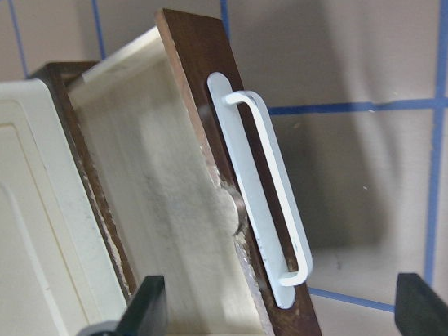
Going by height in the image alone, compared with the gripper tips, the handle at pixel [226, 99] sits higher.
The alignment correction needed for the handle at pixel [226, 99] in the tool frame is 3.6 centimeters left and 7.7 centimeters up.
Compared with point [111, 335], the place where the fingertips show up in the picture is higher.
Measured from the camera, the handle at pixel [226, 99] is 30.3 centimeters away.
